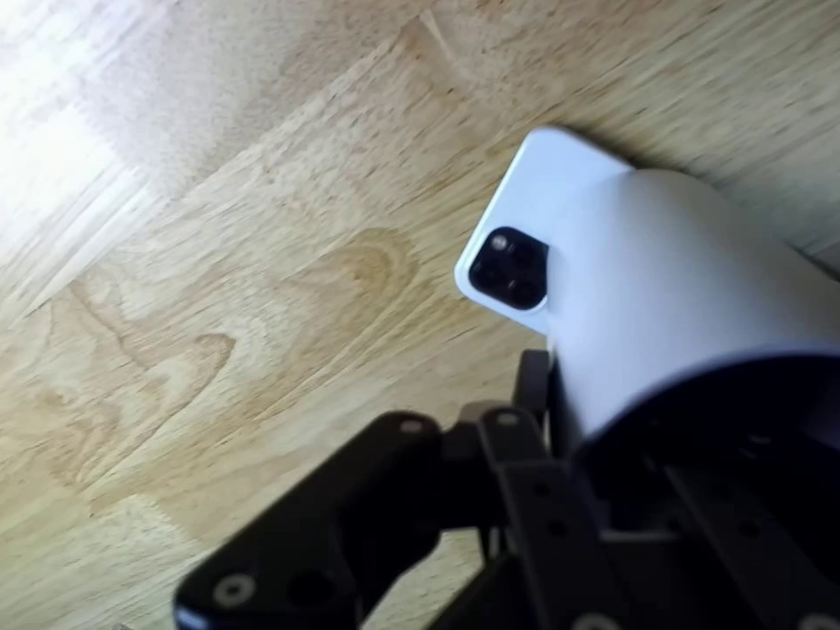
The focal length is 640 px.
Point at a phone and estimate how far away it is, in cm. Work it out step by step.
Pixel: (558, 164)
Edge pixels: (494, 310), (585, 140)
Size in pixels = sqrt((585 - 494)^2 + (310 - 140)^2) = 193 px
Real size: about 7.3 cm
Depth = focal length * real size / size in pixels = 640 * 7.3 / 193 = 24.2 cm
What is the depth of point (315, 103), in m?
0.235
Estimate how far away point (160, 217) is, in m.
0.264
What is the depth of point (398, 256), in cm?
26.1
